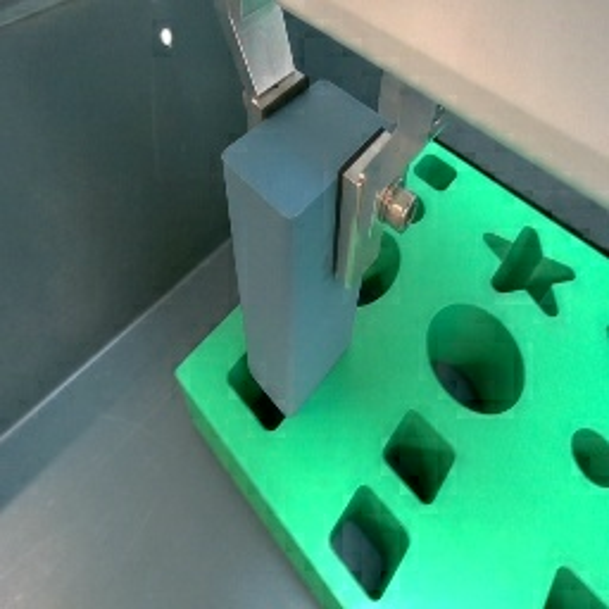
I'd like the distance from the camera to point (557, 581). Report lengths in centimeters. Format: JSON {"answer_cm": 16.1}
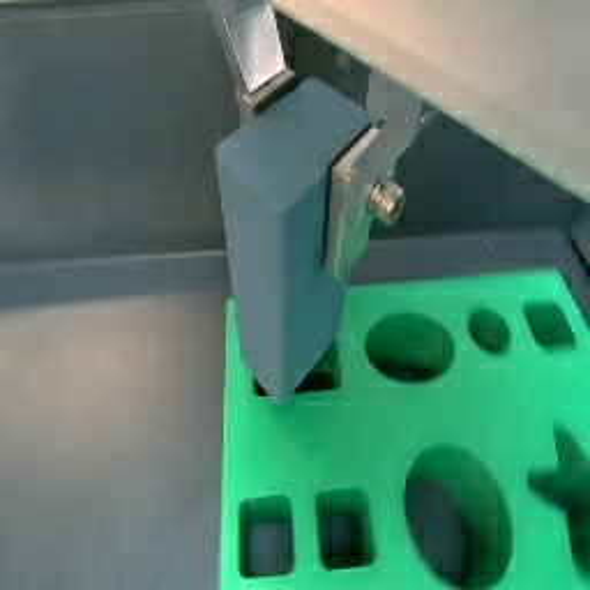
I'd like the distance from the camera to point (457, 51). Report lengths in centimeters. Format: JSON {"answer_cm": 6.8}
